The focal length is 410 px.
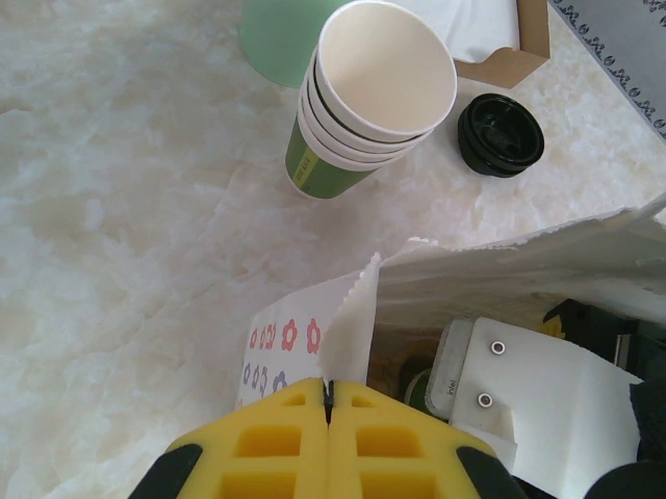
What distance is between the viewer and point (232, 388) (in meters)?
0.32

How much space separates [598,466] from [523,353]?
4.4 cm

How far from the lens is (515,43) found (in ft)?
1.53

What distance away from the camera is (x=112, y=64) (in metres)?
0.35

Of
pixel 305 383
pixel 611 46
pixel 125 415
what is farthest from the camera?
pixel 611 46

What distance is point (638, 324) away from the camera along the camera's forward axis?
7.11 inches

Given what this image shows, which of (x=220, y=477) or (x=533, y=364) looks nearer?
(x=220, y=477)

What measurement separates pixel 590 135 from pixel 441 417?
0.49m

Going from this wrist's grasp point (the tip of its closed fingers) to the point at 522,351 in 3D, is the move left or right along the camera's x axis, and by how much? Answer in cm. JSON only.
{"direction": "right", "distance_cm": 7.1}

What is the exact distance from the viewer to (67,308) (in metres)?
0.30

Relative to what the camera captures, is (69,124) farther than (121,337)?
Yes

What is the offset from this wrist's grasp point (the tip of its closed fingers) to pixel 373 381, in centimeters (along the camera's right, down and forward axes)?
(3.7, 6.8, 23.2)

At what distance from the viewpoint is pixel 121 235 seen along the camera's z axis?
1.056 feet

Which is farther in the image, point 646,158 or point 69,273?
point 646,158

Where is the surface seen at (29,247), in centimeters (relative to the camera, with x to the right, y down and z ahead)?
(-22.1, -0.4, 30.2)

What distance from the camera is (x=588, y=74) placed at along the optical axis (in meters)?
0.52

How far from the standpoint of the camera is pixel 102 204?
32.3cm

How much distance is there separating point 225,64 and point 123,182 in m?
0.15

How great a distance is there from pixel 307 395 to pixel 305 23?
0.31 metres

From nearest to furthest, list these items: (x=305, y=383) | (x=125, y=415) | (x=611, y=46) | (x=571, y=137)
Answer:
1. (x=305, y=383)
2. (x=125, y=415)
3. (x=571, y=137)
4. (x=611, y=46)

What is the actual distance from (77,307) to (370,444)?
0.30m

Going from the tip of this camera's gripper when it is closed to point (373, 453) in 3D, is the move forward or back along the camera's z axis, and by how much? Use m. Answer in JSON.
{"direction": "back", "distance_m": 0.021}

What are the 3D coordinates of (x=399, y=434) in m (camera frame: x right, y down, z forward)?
(0.013, 0.032, 0.071)

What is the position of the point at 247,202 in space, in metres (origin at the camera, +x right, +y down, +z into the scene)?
(-0.069, -0.044, 0.357)

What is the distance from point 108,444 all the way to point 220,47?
1.139ft

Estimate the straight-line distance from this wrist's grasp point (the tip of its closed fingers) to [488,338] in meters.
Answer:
0.08

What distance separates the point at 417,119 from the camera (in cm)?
26.4
